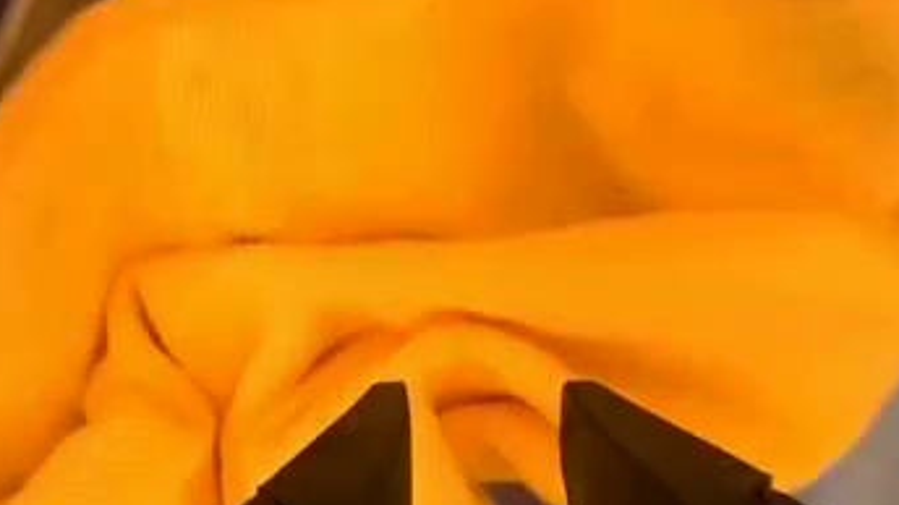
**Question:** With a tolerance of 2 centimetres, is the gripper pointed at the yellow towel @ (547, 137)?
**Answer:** No.

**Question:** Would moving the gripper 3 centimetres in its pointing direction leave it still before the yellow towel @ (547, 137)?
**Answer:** Yes.

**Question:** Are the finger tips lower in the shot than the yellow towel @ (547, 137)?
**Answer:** Yes.

